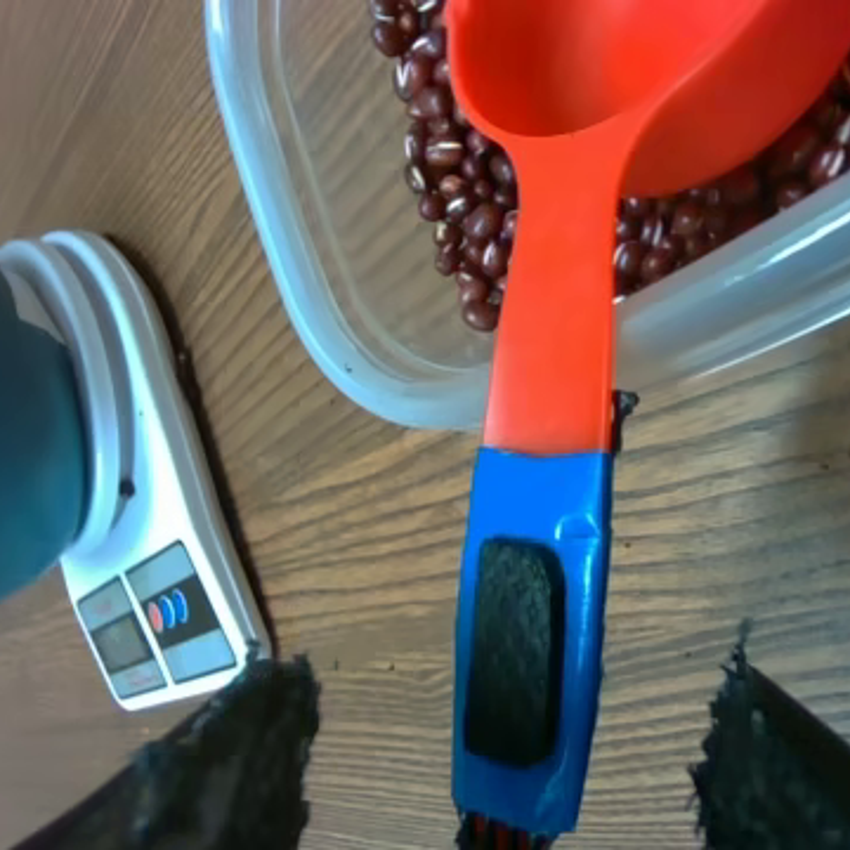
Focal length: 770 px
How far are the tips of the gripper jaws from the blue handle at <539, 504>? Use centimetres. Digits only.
2.8
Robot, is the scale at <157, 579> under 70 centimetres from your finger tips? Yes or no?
Yes
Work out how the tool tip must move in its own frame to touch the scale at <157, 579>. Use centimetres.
15.7 to the left, 12.6 down, 19.6 forward
